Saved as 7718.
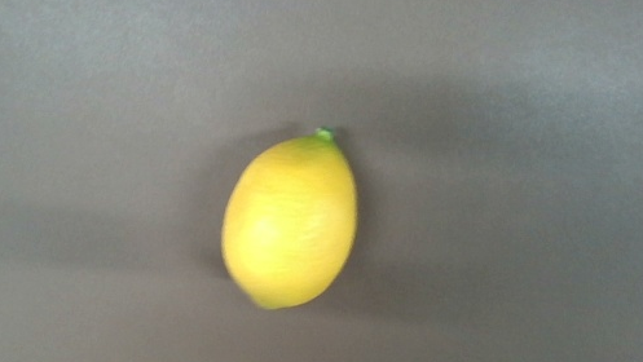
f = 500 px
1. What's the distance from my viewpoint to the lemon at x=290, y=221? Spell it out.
Twenty-one centimetres
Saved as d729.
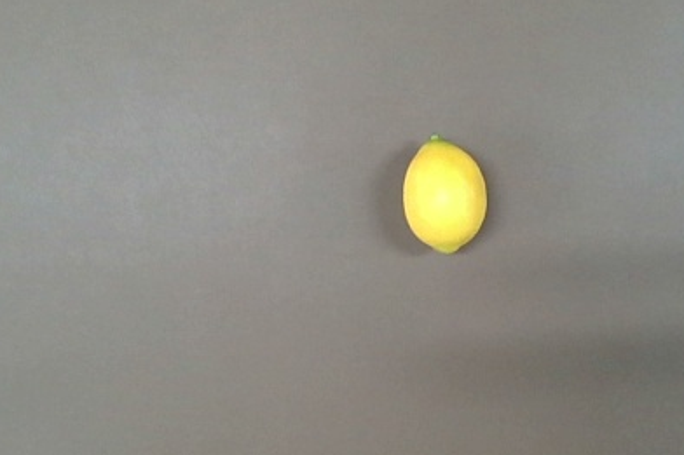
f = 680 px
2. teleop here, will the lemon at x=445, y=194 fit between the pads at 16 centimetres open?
Yes
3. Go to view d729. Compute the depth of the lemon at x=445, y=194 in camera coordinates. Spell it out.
Fifty-two centimetres
